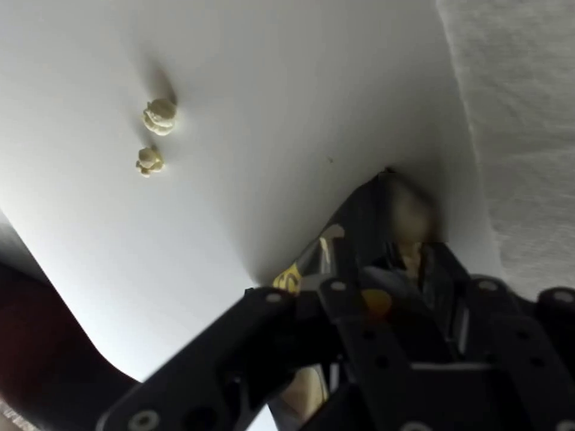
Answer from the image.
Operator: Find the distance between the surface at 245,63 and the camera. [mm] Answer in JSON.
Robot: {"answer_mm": 200}
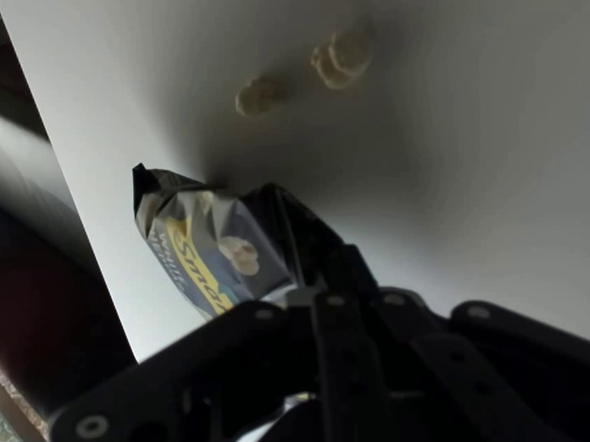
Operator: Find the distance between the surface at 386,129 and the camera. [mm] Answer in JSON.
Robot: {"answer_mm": 193}
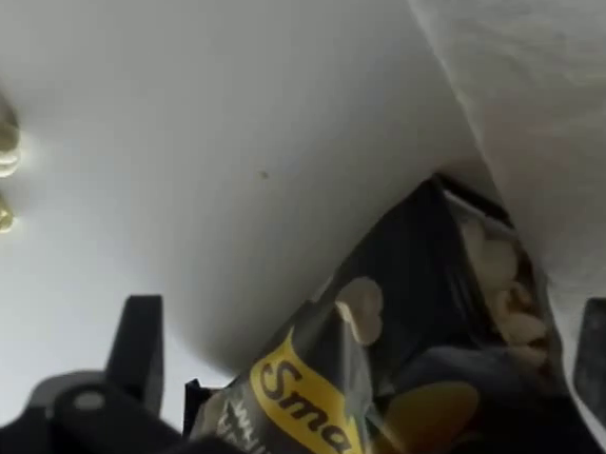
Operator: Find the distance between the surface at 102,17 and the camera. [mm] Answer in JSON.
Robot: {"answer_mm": 217}
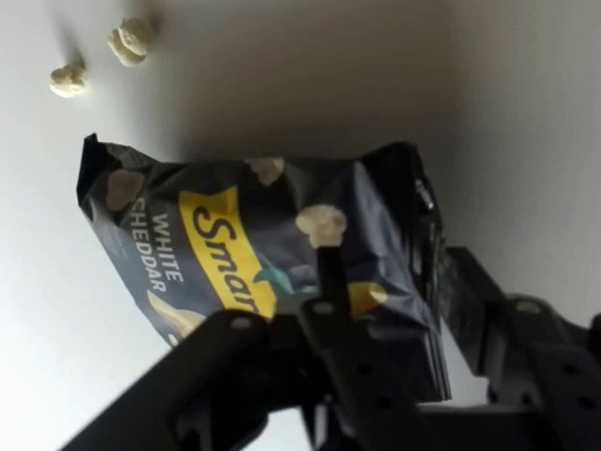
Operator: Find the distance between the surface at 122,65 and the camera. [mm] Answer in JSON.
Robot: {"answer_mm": 260}
